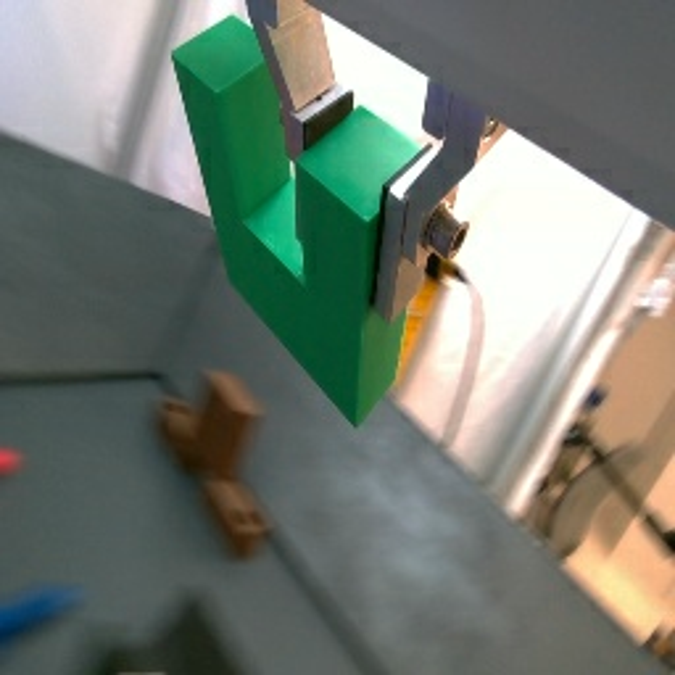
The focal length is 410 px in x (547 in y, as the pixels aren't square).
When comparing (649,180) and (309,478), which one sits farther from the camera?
(309,478)

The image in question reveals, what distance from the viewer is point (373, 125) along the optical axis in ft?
0.435

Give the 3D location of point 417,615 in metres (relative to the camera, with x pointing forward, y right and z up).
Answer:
(0.435, 0.094, -0.219)

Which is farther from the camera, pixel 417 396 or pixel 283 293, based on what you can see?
pixel 417 396

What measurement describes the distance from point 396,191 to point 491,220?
54.9cm

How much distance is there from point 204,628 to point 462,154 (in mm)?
325

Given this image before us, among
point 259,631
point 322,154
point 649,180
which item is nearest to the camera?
point 649,180

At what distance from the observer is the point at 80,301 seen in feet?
1.643

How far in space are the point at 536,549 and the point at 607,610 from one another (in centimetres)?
7.6

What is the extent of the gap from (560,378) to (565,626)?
22.0 cm

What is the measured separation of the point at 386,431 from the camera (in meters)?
0.536

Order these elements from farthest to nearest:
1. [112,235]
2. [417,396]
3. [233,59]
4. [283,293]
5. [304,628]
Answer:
[417,396], [112,235], [304,628], [283,293], [233,59]

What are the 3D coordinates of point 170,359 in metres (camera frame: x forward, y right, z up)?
(0.604, -0.234, -0.021)

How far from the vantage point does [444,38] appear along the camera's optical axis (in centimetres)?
7.2

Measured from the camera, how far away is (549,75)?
62mm

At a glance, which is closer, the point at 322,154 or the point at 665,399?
the point at 322,154

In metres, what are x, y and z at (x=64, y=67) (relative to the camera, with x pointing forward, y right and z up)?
(0.696, -0.451, 0.349)

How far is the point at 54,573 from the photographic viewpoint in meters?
0.319

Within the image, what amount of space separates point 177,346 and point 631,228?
24.25 inches

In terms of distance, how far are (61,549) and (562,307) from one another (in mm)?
588

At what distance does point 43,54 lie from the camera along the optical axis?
674 mm

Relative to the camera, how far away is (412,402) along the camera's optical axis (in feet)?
2.070

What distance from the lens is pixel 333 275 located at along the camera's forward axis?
0.461 feet
